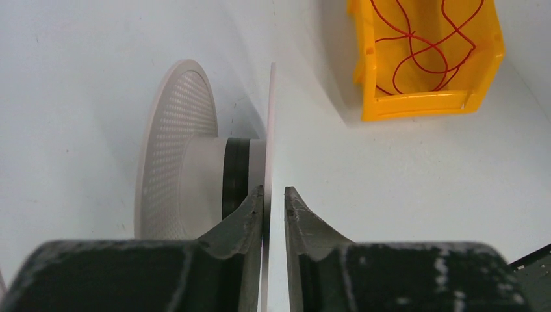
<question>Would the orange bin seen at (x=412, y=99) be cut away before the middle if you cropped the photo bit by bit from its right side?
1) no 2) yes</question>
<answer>2</answer>
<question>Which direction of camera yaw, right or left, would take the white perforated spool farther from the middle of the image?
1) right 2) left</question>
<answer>1</answer>
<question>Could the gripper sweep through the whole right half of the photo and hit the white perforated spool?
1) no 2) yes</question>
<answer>1</answer>
